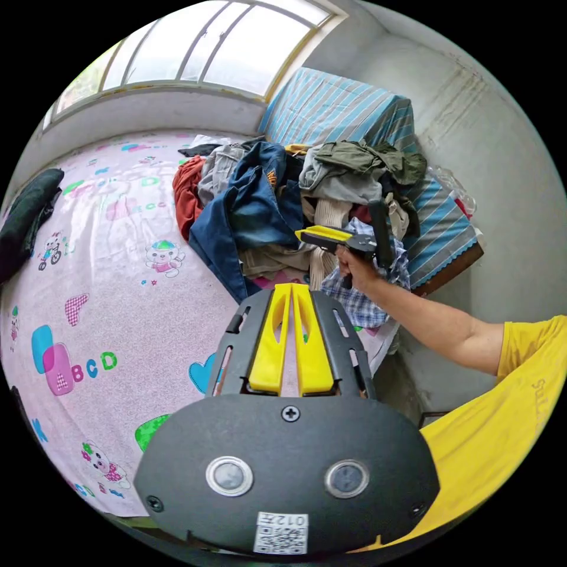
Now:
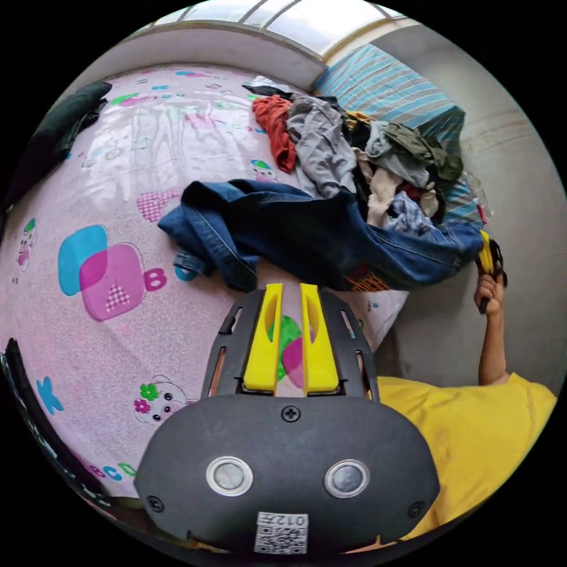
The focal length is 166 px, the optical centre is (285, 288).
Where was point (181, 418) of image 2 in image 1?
on the gripper
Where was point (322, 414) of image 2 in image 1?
on the gripper
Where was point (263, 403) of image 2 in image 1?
on the gripper
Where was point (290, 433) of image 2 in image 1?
on the gripper
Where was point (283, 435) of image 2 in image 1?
on the gripper
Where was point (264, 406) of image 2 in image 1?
on the gripper
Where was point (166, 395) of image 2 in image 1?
out of view
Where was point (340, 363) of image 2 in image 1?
on the gripper
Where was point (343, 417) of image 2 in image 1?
on the gripper
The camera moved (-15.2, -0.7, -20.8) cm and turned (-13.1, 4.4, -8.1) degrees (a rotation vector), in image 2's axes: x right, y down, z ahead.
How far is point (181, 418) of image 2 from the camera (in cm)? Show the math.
Match in image 1: it moves with the camera, so can't triangulate
Estimated depth ≈ 4.1 cm
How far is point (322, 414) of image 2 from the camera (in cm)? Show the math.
Match in image 1: it moves with the camera, so can't triangulate
Estimated depth ≈ 4.6 cm
